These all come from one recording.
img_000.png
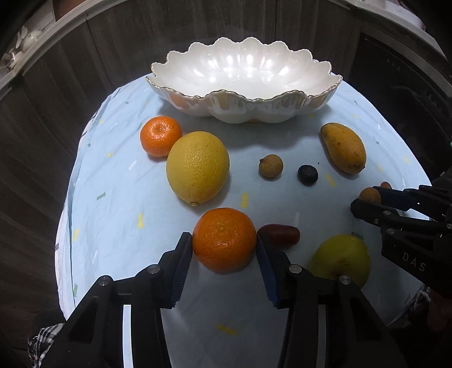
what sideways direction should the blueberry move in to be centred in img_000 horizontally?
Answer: left
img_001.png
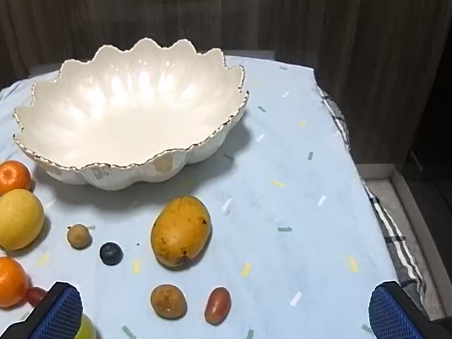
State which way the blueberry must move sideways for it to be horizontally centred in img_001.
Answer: right
